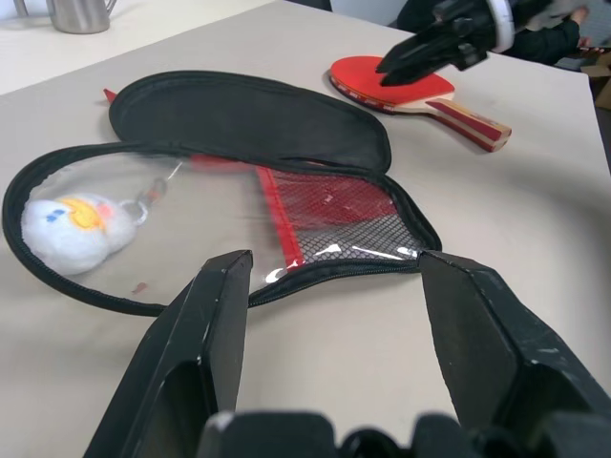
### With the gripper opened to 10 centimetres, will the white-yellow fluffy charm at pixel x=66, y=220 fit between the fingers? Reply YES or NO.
YES.

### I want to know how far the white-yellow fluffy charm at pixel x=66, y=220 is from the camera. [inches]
The white-yellow fluffy charm at pixel x=66, y=220 sits about 8.1 inches away.

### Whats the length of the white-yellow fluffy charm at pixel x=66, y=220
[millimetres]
I make the white-yellow fluffy charm at pixel x=66, y=220 about 62 millimetres.

